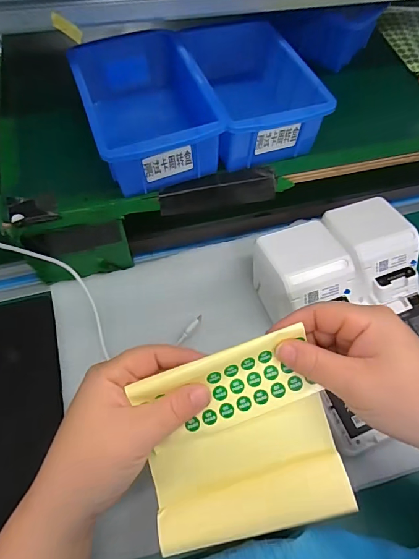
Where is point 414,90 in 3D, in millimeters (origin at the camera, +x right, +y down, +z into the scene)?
(227, -208, 410)

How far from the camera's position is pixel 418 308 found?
14.59 inches

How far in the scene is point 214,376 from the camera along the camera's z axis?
0.24 m

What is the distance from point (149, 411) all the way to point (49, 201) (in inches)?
7.50

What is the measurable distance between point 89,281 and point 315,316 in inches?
9.23

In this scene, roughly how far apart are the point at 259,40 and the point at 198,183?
16.7cm

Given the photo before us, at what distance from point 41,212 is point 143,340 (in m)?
0.15

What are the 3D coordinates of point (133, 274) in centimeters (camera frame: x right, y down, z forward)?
(-8.0, -0.6, 39.1)

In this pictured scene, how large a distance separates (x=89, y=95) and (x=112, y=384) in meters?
0.22

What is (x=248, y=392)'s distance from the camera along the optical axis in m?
0.25

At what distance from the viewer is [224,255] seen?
0.40m

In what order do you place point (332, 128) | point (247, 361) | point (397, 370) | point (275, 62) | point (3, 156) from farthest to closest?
point (332, 128)
point (275, 62)
point (3, 156)
point (247, 361)
point (397, 370)

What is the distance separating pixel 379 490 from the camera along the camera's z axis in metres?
0.31

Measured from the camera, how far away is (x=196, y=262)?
15.77 inches

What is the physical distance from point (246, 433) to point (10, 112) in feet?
1.18

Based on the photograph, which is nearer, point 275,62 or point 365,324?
point 365,324

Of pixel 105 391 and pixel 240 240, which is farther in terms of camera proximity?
pixel 240 240

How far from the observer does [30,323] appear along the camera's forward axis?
0.35 m

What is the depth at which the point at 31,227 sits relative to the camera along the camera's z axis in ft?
0.98

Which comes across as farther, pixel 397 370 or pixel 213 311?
pixel 213 311

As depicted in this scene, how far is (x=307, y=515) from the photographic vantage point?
0.22 metres

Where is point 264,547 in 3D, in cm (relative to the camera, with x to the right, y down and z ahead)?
(3.3, 16.0, 22.2)

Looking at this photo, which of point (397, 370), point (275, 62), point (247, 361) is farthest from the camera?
point (275, 62)
